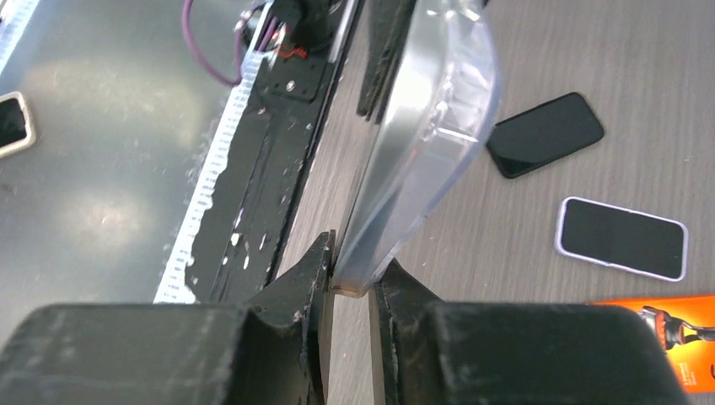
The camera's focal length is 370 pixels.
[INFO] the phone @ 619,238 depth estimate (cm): 45
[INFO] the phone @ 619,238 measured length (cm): 16
